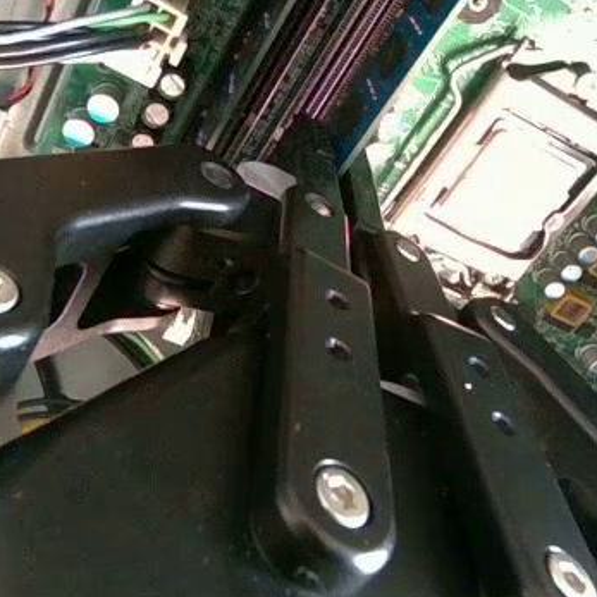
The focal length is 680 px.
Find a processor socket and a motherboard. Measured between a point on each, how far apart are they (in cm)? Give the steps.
Processor socket: pixel (523, 164), depth ≈ 18.3 cm
Motherboard: pixel (563, 52), depth ≈ 17.2 cm
Gap in the image plane ≈ 2.8 cm
Depth gap = 18.3 - 17.2 = 1.1 cm
Distance = sqrt(gap in the image plane^2 + depth gap^2) = sqrt(2.8^2 + 1.1^2) = 3.0 cm
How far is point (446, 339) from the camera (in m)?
0.10
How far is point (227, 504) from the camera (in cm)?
6.8
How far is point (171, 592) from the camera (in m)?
0.06
